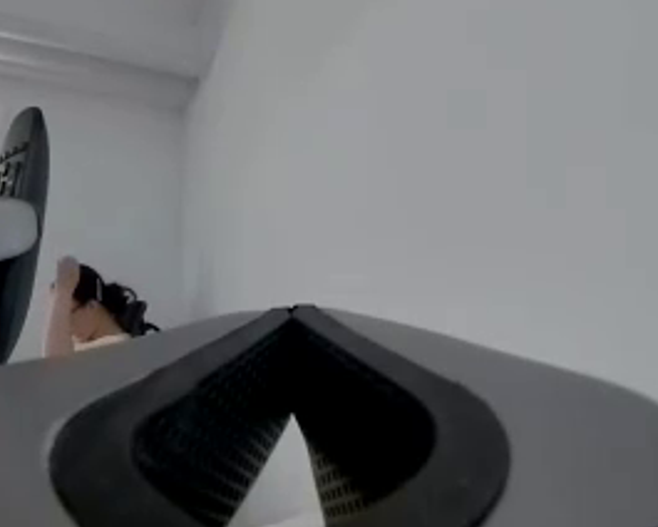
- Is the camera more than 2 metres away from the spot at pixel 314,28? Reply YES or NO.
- NO
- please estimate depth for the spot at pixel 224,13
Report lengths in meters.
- about 1.34 metres
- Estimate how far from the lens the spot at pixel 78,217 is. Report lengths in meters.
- about 1.52 metres
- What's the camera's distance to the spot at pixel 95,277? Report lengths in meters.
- about 1.26 metres
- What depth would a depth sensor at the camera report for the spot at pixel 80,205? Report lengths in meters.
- about 1.53 metres
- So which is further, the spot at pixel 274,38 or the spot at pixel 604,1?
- the spot at pixel 274,38
